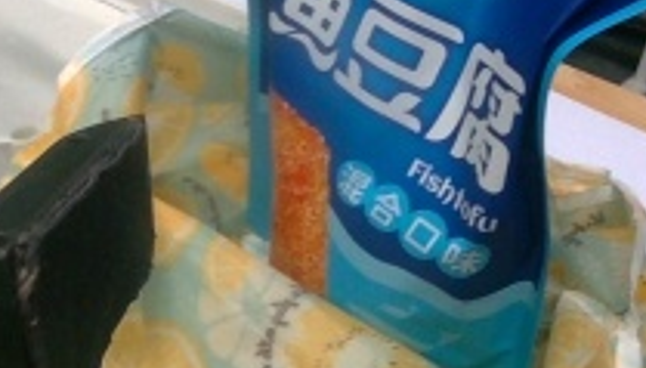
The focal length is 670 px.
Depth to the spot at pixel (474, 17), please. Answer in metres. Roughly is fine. Approx. 0.19 m.
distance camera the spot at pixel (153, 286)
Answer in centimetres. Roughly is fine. Approx. 24 cm.
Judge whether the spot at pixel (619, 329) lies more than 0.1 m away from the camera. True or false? True.
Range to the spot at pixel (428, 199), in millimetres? Approx. 205 mm.
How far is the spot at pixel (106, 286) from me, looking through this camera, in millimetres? Approx. 83 mm.
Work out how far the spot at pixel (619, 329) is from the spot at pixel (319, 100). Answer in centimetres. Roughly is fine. Approx. 12 cm.
